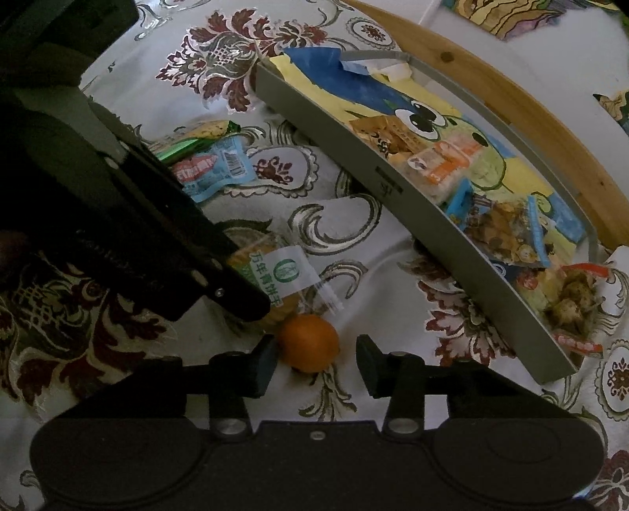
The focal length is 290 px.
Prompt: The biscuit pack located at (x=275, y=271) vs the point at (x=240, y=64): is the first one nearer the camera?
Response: yes

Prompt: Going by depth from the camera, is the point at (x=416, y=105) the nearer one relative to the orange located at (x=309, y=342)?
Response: no

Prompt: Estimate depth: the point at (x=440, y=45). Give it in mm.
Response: 316 mm or so.

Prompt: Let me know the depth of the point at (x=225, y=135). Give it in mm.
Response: Looks like 221 mm.

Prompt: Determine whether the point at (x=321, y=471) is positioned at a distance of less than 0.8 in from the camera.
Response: no

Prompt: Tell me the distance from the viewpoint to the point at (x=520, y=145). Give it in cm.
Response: It's roughly 29.0 cm from the lens.

